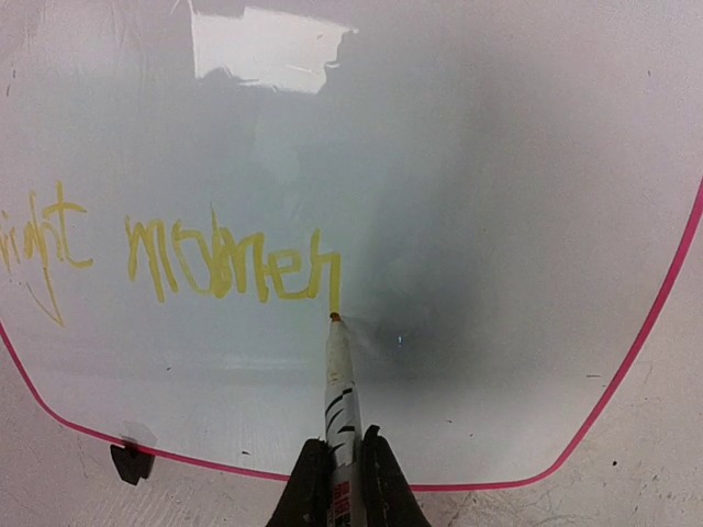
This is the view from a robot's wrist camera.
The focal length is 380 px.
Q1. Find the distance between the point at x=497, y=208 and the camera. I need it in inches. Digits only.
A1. 4.7

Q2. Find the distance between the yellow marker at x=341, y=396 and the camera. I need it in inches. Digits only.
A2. 4.2

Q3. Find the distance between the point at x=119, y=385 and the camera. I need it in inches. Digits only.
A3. 7.0

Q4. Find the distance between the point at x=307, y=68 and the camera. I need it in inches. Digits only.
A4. 4.0

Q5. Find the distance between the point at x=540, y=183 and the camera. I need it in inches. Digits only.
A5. 4.5

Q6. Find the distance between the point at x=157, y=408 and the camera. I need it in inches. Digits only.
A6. 7.2

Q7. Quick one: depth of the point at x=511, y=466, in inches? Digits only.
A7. 7.7

